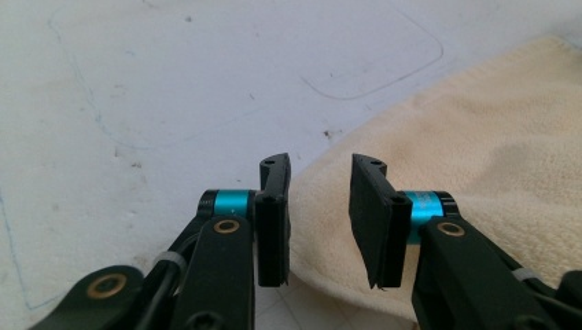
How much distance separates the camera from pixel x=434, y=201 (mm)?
83
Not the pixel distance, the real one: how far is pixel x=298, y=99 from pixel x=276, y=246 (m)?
0.144
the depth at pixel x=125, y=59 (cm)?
20.8
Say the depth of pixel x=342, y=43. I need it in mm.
250
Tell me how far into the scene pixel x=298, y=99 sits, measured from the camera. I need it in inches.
8.1
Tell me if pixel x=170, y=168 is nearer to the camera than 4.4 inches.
No.
